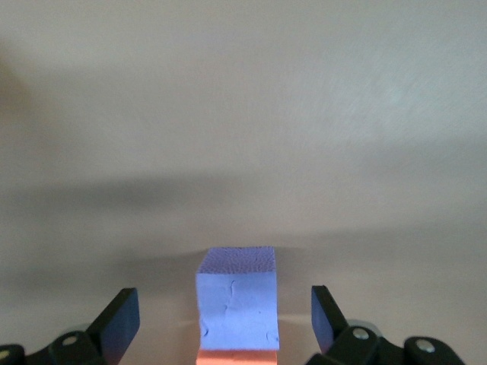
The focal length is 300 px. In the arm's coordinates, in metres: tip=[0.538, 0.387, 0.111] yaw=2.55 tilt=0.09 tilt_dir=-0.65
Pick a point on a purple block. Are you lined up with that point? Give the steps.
Purple block: pixel (236, 277)
Spot straight below the gripper: (243, 235)
Offset right in the picture ≈ 0.000 m
Offset up in the picture ≈ -0.014 m
Picture right, in the arm's axes = (cos(yaw), sin(yaw)) = (cos(2.55), sin(2.55)) = (-0.830, 0.558)
Picture up, in the arm's axes = (-sin(yaw), cos(yaw)) = (-0.558, -0.830)
Move = offset right · picture right + offset up · picture up = 0.000 · (-0.830, 0.558) + (-0.014) · (-0.558, -0.830) = (0.008, 0.012) m
Goal = tip + move = (0.538, 0.387) + (0.008, 0.012) = (0.546, 0.399) m
Distance to move = √(0.008² + 0.012²) = 0.014 m
Lined up (within 0.02 m)? 0.014 < 0.02, so yes
